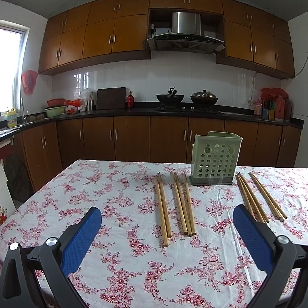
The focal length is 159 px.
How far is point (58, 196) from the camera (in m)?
0.325
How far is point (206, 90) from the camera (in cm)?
189.8
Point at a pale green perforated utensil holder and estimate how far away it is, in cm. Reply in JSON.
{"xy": [214, 159], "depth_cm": 40.9}
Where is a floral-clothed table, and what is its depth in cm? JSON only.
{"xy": [116, 200], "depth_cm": 34.9}
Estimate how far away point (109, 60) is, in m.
1.652
